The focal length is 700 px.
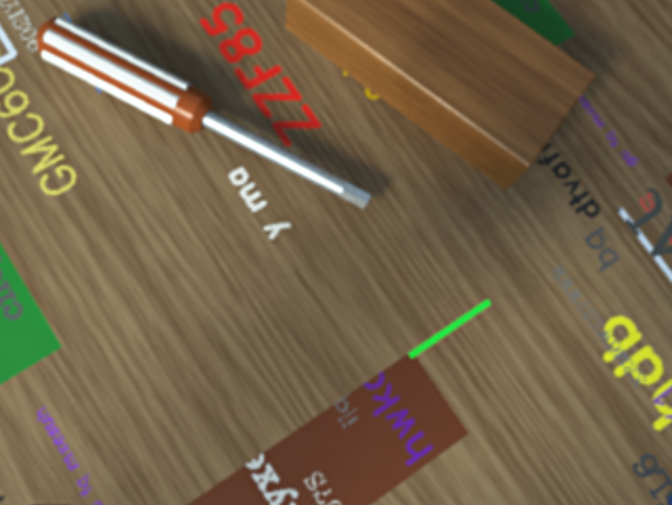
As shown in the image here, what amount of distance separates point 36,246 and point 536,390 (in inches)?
7.21

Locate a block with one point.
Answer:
(436, 49)

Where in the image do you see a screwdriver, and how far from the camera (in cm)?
(170, 99), 24.4 cm

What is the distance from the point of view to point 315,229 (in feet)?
0.836

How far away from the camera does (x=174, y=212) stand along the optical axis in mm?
251

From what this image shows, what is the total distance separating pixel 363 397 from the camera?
0.241 m

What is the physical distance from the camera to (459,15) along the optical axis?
255 mm

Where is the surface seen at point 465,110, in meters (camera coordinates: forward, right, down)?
(0.246, 0.045, -0.049)

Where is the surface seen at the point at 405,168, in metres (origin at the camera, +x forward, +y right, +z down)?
(0.265, 0.026, -0.031)

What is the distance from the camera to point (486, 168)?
26.2cm

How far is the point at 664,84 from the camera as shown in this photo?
11.25 inches

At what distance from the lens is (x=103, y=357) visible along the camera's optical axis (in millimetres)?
235

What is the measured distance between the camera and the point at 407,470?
23.7 centimetres
